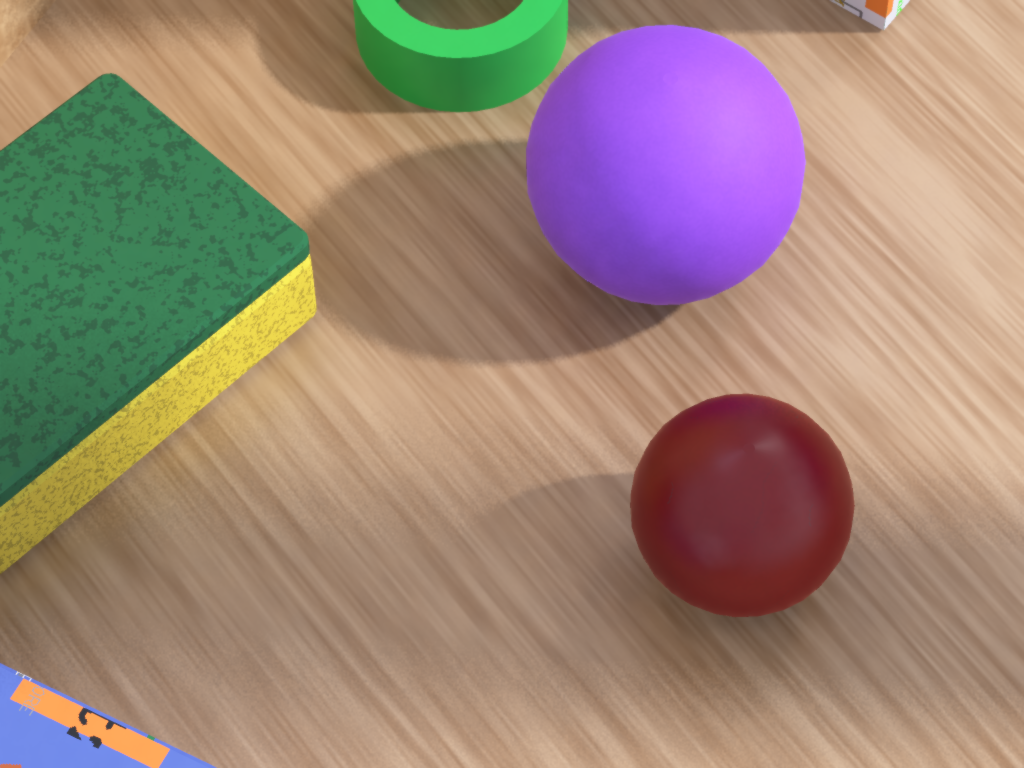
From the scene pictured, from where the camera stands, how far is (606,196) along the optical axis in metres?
0.555

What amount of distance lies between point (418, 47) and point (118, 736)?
176 millimetres

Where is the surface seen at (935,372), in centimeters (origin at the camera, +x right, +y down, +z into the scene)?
(8.7, -0.2, 58.5)

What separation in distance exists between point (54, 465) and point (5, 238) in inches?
2.00

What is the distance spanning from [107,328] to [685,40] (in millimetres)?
128

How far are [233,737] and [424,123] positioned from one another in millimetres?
150

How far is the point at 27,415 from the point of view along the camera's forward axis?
1.799 ft

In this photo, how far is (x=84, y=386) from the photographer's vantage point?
0.552 meters

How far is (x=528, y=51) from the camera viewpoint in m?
0.612

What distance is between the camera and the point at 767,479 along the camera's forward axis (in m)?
0.524

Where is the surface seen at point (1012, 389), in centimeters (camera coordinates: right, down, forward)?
(10.3, 0.1, 58.3)

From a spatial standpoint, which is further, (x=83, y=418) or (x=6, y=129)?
(x=6, y=129)

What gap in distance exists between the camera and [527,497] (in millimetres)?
570

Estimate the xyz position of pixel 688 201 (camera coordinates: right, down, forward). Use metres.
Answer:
(0.034, -0.035, 0.552)

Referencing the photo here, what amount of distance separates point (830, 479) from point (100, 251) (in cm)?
15.3

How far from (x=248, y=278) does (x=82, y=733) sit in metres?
0.105

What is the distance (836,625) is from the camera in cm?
55.5

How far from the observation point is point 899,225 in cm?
60.5

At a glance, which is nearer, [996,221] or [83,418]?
[83,418]

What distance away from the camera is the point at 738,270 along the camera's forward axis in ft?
1.862
